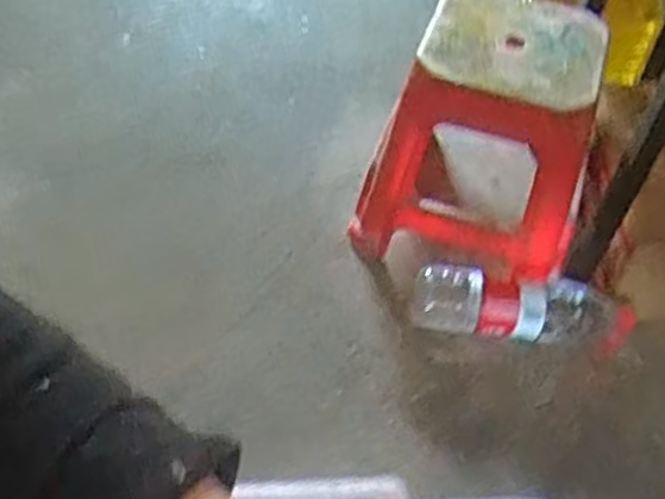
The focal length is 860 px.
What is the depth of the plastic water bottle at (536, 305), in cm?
127.5
